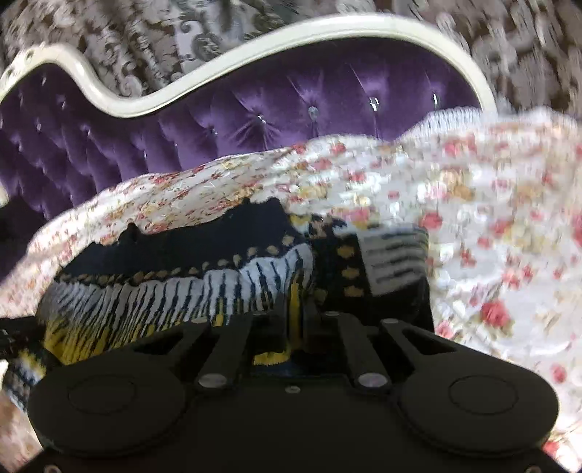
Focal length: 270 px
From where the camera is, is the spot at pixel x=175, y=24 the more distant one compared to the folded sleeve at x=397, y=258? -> yes
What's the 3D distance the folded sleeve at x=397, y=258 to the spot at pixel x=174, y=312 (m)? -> 0.159 m
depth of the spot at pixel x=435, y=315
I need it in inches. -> 5.9 in
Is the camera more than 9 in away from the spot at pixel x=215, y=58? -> yes
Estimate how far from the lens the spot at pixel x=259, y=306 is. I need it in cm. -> 16.8 cm
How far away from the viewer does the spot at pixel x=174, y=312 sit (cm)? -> 17.7 cm
